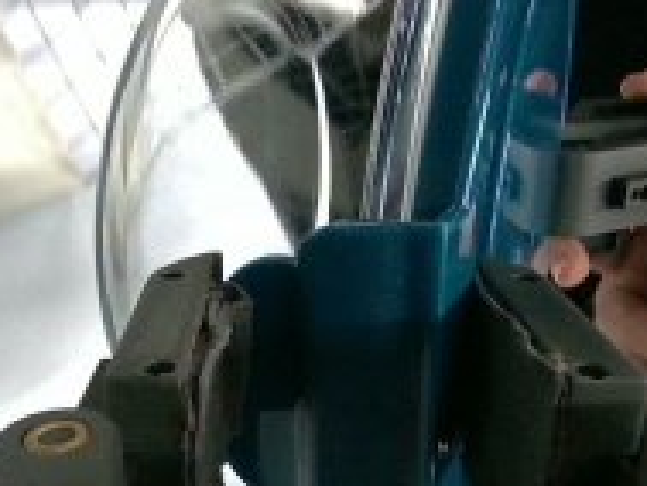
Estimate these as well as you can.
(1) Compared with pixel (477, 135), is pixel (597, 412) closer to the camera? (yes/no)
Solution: Yes.
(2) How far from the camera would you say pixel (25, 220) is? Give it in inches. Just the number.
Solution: 14.7
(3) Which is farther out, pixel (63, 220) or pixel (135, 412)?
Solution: pixel (63, 220)
